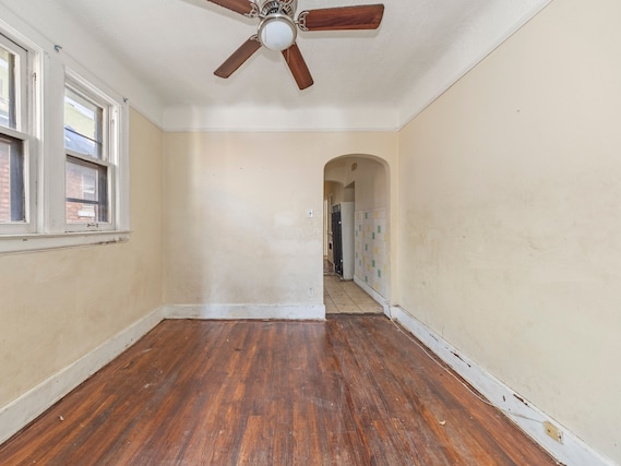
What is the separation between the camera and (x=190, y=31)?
6.30ft

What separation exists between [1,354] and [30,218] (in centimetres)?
80

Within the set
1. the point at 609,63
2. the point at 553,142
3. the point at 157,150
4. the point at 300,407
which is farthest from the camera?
the point at 157,150

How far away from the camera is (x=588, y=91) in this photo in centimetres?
128

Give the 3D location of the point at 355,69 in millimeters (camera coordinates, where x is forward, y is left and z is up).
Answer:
(2480, -421, 1580)

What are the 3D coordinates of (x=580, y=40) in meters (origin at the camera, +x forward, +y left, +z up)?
(1.32, -1.31, 0.94)

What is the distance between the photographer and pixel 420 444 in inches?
57.2

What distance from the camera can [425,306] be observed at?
272 cm

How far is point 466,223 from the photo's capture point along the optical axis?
211 centimetres

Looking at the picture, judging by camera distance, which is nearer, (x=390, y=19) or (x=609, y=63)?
(x=609, y=63)

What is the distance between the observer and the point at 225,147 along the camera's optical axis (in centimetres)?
319

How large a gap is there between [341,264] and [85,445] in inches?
191

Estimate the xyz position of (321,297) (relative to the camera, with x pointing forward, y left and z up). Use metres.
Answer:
(3.27, -0.13, -0.83)

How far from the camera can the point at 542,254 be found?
1502mm

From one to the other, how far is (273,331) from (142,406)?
4.69 feet

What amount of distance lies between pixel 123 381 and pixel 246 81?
289 cm

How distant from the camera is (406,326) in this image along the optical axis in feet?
9.95

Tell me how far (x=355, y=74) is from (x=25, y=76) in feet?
8.37

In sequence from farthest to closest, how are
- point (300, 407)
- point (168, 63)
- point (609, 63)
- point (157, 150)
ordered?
1. point (157, 150)
2. point (168, 63)
3. point (300, 407)
4. point (609, 63)

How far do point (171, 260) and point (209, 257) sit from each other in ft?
1.57

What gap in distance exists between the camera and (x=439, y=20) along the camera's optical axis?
6.32 ft

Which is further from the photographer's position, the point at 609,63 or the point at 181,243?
the point at 181,243

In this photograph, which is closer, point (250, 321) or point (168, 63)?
point (168, 63)
